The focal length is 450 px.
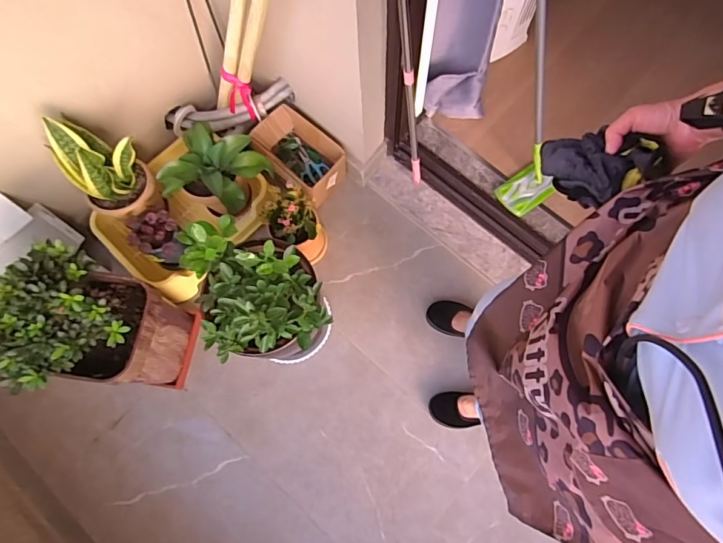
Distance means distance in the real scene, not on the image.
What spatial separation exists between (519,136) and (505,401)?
908mm

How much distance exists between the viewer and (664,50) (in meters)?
1.451

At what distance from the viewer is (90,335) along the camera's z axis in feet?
2.815

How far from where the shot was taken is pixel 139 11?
989mm

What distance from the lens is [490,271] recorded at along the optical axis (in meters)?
1.218

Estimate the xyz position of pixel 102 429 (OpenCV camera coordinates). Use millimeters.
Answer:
(-658, 402, 1177)

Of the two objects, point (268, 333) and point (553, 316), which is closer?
point (553, 316)

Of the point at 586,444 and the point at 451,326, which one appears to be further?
the point at 451,326

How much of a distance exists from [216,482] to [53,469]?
15.88 inches

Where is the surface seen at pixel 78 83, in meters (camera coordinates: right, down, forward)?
(-0.602, -0.400, 0.999)

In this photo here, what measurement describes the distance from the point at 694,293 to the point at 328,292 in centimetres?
102.4

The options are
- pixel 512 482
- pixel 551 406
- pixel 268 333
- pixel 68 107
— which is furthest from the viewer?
pixel 68 107

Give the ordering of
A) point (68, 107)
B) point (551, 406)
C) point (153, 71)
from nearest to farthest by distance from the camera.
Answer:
point (551, 406)
point (68, 107)
point (153, 71)

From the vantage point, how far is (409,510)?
1.111m

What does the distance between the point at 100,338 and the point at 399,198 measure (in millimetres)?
797

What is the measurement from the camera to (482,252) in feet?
4.040

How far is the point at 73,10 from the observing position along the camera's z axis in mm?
896

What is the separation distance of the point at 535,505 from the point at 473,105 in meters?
1.028

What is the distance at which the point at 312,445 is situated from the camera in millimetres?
1154

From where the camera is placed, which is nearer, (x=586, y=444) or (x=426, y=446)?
(x=586, y=444)

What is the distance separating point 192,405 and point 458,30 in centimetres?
114.6

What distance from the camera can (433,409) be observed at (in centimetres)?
115.9

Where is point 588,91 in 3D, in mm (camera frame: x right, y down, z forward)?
(690, -545, 1352)
